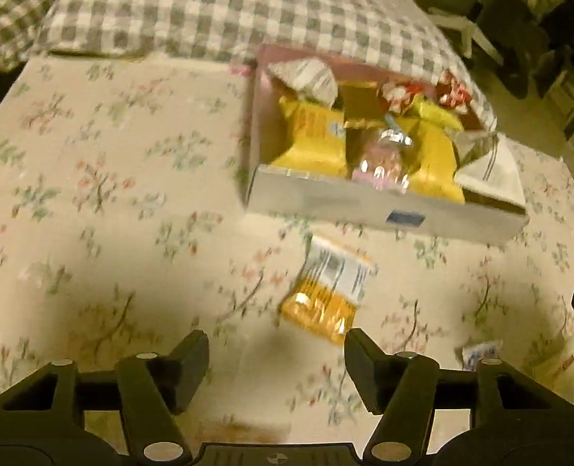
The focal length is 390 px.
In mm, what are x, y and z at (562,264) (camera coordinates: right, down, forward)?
(314, 33, 362)

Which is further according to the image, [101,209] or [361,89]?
[361,89]

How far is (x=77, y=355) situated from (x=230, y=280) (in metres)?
0.11

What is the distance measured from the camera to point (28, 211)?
0.23m

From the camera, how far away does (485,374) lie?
83 millimetres

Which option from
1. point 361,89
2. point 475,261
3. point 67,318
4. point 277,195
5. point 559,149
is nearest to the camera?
point 67,318

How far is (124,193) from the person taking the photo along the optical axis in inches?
10.54

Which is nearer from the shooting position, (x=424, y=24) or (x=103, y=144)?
(x=103, y=144)

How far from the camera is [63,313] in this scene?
8.09 inches

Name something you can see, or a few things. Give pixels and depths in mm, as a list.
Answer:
- shallow open box (382, 203): 284 mm
- yellow-and-white packet (327, 297): 252 mm
- floral worktop (96, 198): 257 mm

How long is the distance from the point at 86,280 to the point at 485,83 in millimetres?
1763

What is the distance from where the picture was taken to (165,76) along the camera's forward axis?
35.8 centimetres

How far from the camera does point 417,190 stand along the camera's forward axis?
31.2 centimetres

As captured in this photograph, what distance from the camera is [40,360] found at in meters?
0.18

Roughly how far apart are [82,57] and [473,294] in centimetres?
44.4

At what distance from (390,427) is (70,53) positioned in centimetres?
43.4

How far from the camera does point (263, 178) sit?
0.863 feet

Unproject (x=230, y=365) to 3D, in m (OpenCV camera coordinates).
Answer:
(-0.033, 0.078, 0.219)
